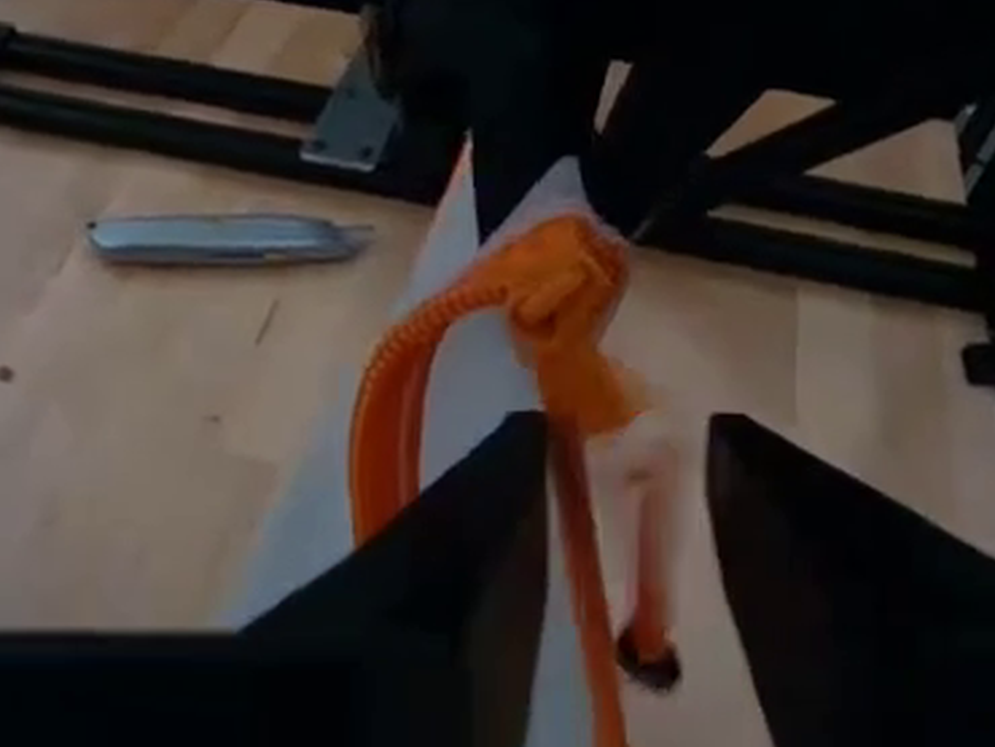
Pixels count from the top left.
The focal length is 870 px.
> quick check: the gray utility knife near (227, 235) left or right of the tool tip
left
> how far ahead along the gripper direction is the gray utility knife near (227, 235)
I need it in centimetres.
39.4 centimetres
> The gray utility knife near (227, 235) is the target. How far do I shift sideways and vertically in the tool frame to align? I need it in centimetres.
left 19.8 centimetres and down 8.1 centimetres
